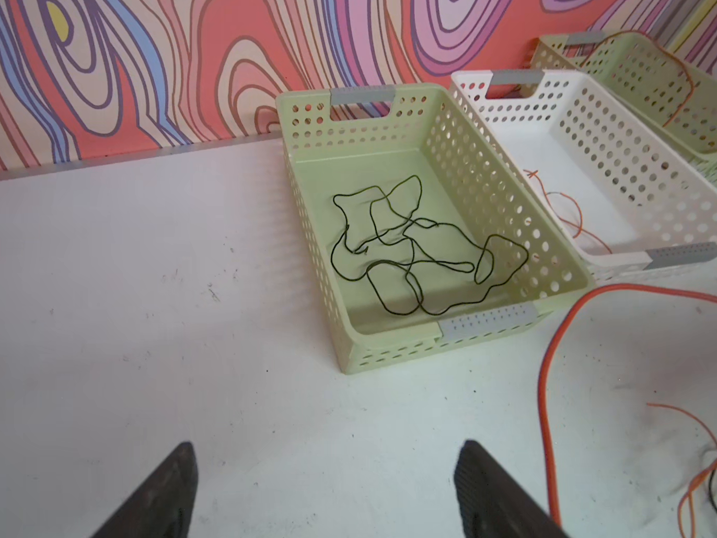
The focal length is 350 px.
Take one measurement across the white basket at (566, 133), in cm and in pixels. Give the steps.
Actual size ~ 30.5 cm
Edge pixels: (481, 71), (690, 265)
Apparent size = sqrt((690 - 481)**2 + (265 - 71)**2) = 285 px
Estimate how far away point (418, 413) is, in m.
0.291
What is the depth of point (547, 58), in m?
0.541
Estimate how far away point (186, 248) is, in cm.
36.4
